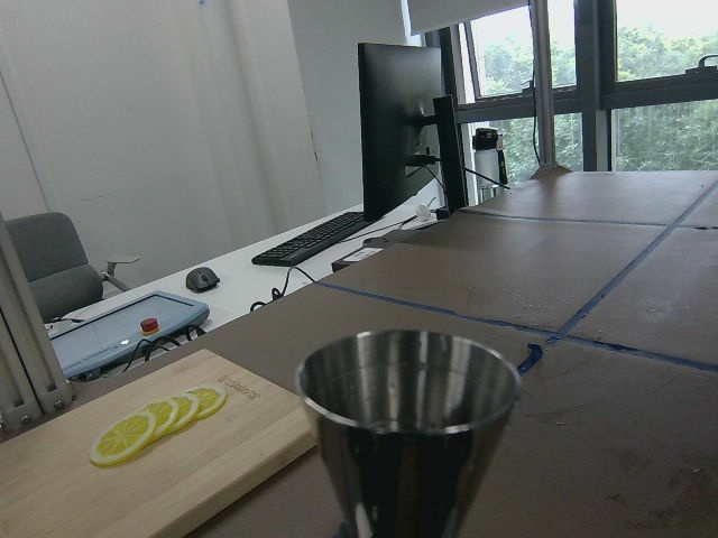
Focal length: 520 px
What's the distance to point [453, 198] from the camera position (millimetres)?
1173 millimetres

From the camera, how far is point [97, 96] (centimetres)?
234.2 centimetres

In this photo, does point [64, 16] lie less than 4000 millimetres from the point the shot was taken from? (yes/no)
yes

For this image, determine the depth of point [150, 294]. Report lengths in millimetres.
1136 millimetres

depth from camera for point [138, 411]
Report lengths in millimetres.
478 millimetres

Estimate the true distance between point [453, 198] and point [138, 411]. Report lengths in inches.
33.9 inches

